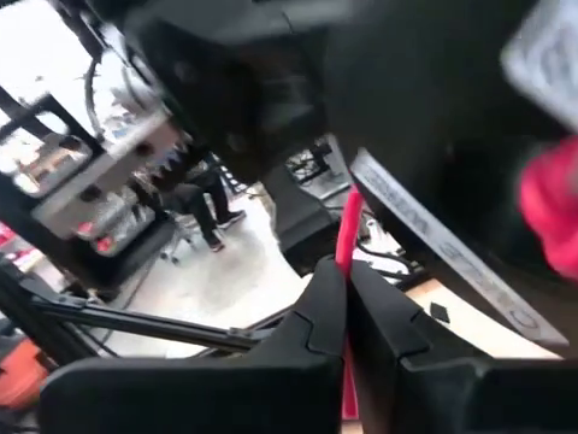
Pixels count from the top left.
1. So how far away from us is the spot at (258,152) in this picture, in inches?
Roughly 5.0 in.
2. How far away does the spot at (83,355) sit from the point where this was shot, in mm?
Roughly 543 mm.
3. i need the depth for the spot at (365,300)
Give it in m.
Roughly 0.080 m.
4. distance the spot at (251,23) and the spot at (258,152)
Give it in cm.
Roughly 4.1 cm.
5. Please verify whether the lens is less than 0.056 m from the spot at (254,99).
No.
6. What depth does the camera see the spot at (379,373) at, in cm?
Roughly 7.3 cm.
